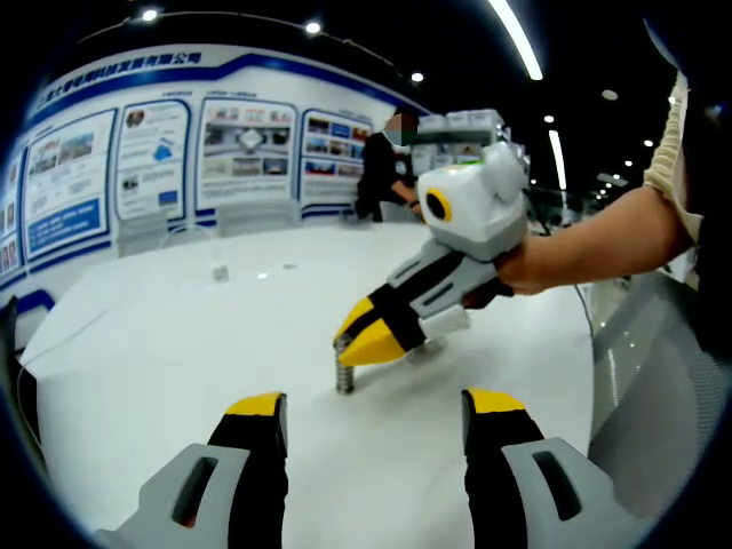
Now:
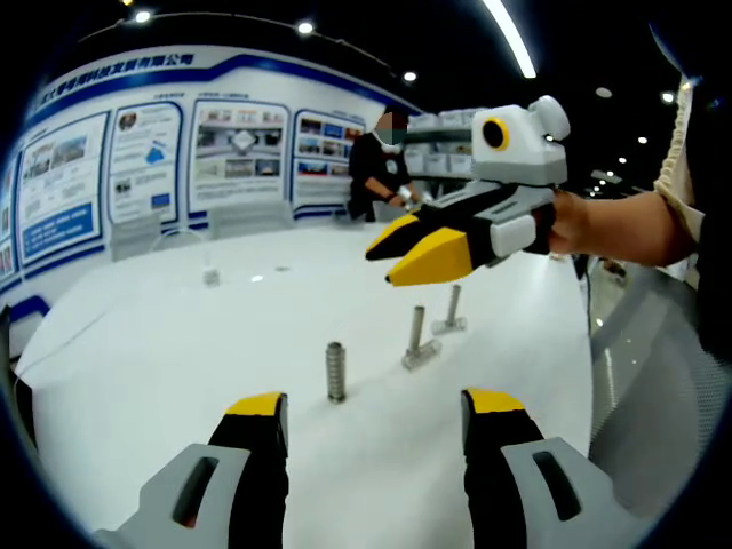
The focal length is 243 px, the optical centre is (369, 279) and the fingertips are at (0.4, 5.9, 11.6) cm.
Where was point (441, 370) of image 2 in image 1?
[446, 367]
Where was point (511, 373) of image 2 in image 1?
[515, 371]
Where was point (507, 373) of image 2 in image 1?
[510, 371]
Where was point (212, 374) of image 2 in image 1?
[217, 369]
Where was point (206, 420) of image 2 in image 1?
[211, 415]
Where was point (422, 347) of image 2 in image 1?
[428, 343]
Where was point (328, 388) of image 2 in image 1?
[337, 380]
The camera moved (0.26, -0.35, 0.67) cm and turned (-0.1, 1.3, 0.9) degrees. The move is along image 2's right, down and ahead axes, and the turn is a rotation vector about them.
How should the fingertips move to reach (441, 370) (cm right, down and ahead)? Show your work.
In image 1: (446, 367)
Lens distortion: small
Corrected for the turn = (446, 367) rotated by (0.1, -1.3, -0.9) degrees = (441, 365)
Shift in y = 365 - 370 = -5 px, too small to triangulate
Depth by eye: about 23.0 cm
Right of the camera: about 7.4 cm
Down from the camera: about 9.4 cm
Offset = (right, down, depth) - fingertips = (7.4, 9.4, 23.0) - (0.4, 5.9, 11.6) = (7.0, 3.5, 11.4) cm
Between the fingers? no
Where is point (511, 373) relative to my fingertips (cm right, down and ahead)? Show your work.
In image 1: (515, 371)
Lens distortion: too large to triangulate
Depth by eye: about 21.7 cm
Right of the camera: about 15.4 cm
Down from the camera: about 10.2 cm
Offset = (right, down, depth) - fingertips = (15.4, 10.2, 21.7) - (0.4, 5.9, 11.6) = (15.0, 4.3, 10.1) cm
Between the fingers? no
